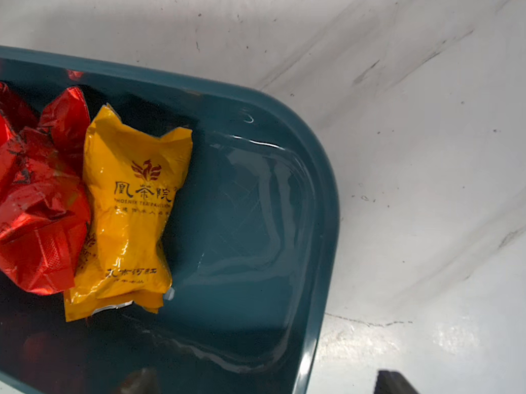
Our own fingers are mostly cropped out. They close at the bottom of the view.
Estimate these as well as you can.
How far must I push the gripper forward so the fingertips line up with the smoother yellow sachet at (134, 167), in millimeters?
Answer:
Depth-wise, along the approach, the smoother yellow sachet at (134, 167) lies in front of the fingers by 97 millimeters.
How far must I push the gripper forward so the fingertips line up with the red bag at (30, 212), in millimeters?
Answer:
Depth-wise, along the approach, the red bag at (30, 212) lies in front of the fingers by 65 millimeters.
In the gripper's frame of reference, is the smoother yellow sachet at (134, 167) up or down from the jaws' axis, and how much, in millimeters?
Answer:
In the tool frame, the vertical correction needed to align with the smoother yellow sachet at (134, 167) is 23 millimeters up.
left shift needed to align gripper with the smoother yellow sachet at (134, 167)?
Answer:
yes
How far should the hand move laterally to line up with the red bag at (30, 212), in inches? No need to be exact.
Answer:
To be in line with the red bag at (30, 212), the fingertips should slide 4 inches left.
